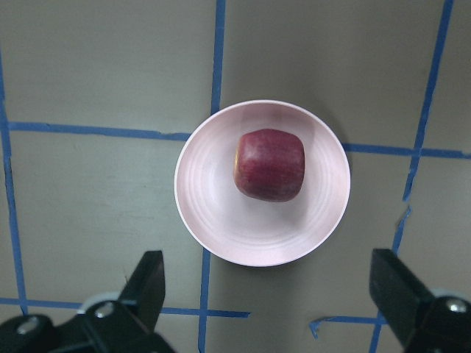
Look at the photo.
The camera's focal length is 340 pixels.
What forward distance along the gripper's axis separates the fingertips from the dark-red apple?
17.0 cm

you're the gripper. is the small pink bowl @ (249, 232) less than 16 cm from your fingertips?
No

how much left or right till im lined up with the dark-red apple
Right: 1.0 cm

